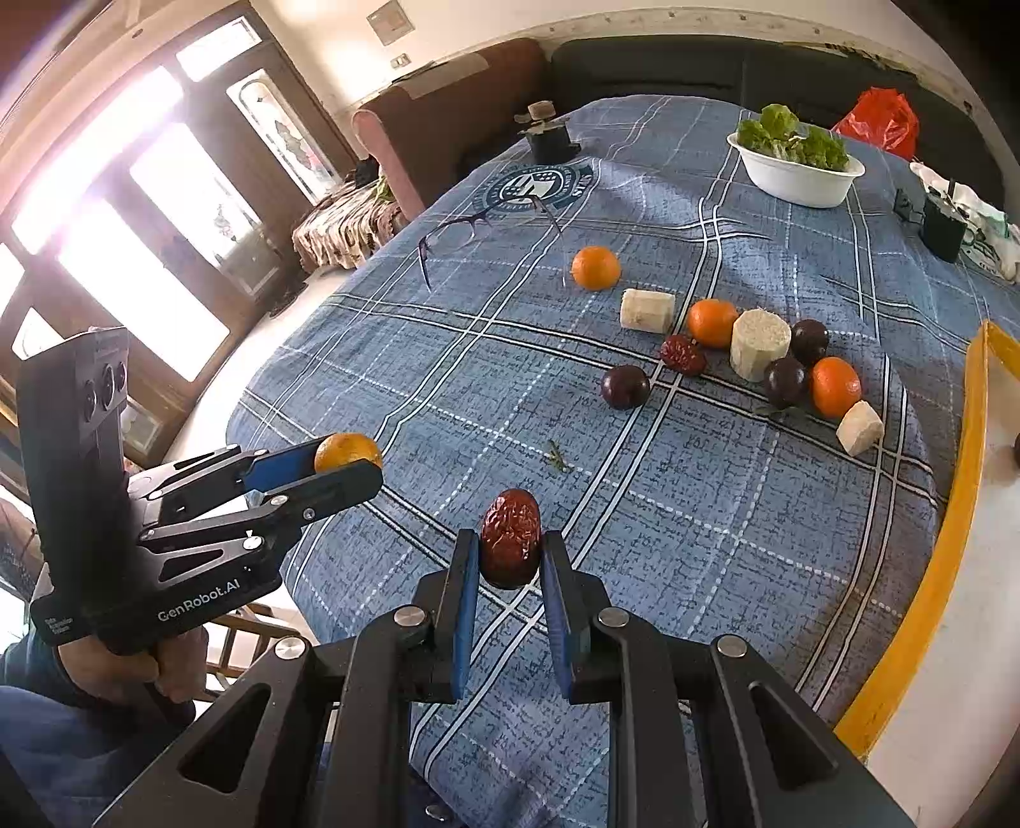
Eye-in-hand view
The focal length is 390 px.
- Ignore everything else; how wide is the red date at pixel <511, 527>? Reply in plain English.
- Close to 1.8 cm.
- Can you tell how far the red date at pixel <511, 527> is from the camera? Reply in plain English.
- Somewhere near 11.5 cm.
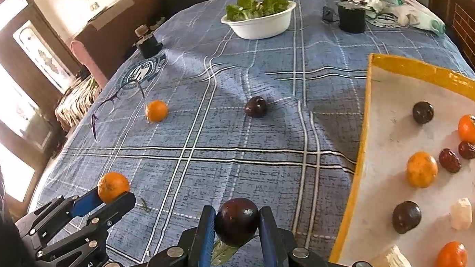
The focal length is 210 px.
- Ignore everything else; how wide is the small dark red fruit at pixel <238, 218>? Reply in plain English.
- Close to 2.3 cm.
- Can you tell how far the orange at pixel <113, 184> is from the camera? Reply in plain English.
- Somewhere near 17.2 cm.
